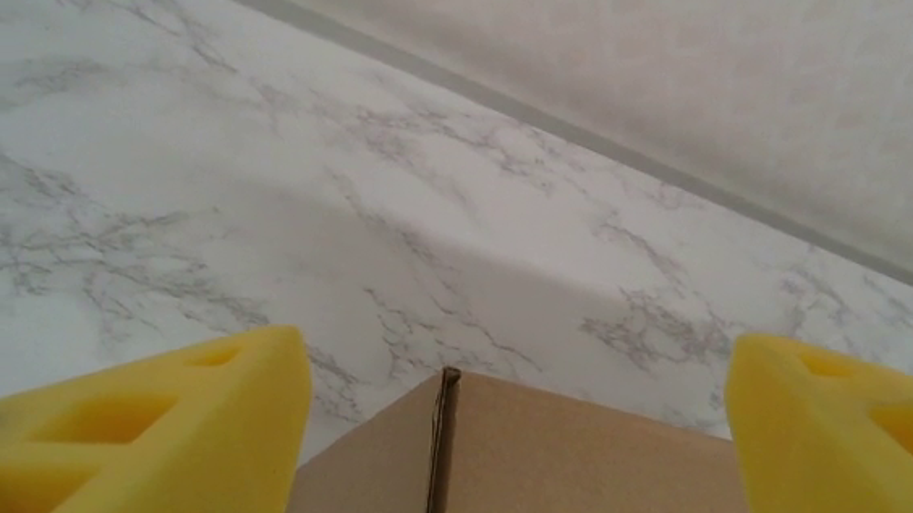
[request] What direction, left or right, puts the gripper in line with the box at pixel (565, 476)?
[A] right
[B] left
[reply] A
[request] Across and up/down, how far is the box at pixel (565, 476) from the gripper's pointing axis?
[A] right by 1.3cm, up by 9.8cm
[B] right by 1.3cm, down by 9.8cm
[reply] B
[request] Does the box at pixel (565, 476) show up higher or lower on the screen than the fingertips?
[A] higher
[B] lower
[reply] B
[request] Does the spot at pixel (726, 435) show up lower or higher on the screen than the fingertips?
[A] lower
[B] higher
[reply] A
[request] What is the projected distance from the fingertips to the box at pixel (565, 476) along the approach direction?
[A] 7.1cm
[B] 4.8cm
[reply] B
